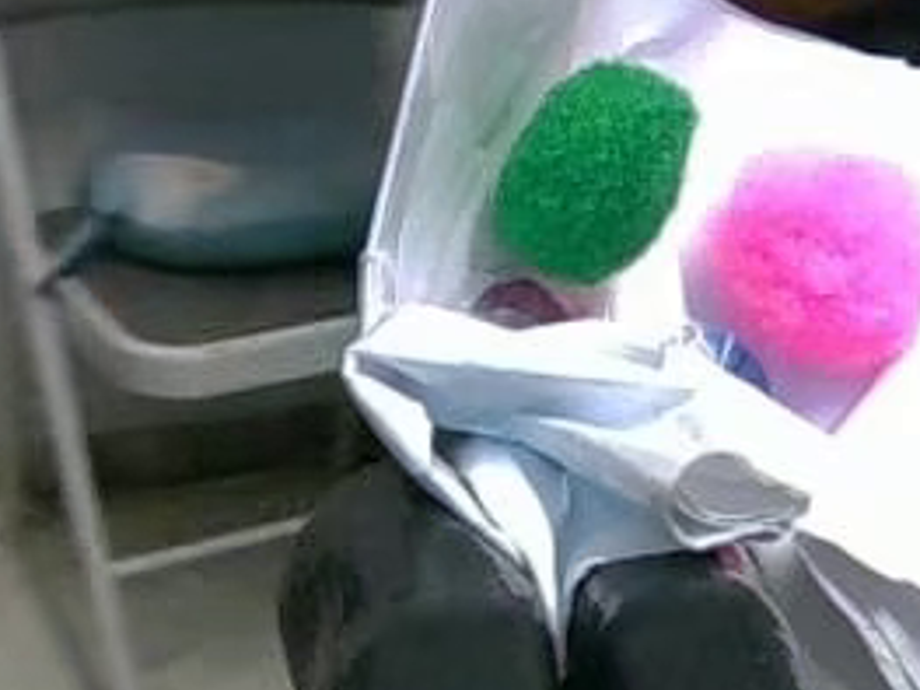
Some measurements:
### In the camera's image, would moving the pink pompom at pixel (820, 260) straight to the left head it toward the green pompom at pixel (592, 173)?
yes

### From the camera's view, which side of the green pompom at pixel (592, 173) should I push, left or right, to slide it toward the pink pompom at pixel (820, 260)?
left

